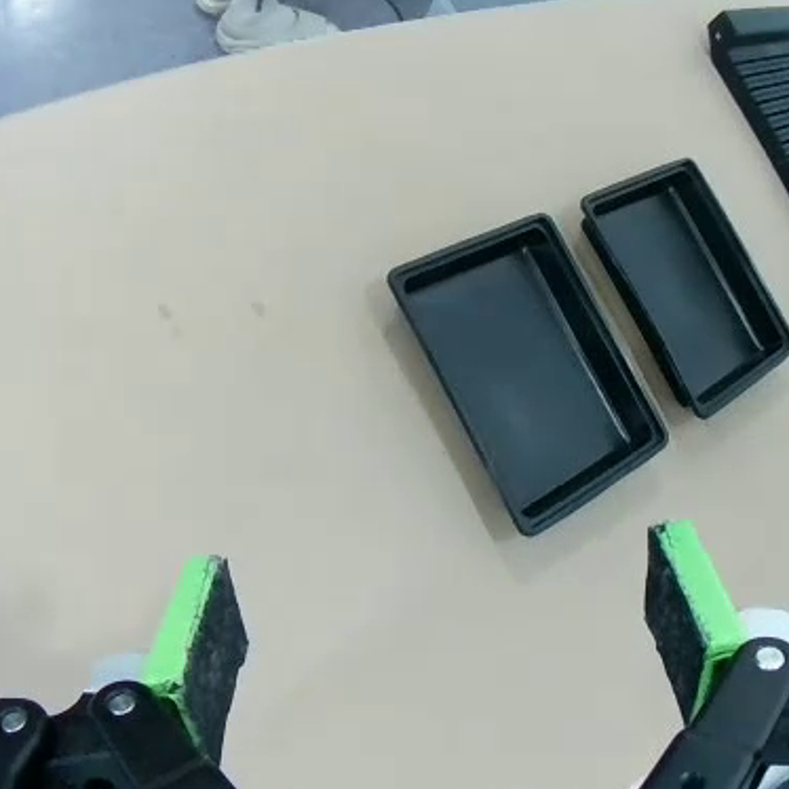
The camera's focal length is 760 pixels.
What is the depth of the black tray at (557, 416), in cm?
50.5
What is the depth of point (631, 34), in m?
0.689
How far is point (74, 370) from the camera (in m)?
0.407
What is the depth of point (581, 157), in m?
0.610
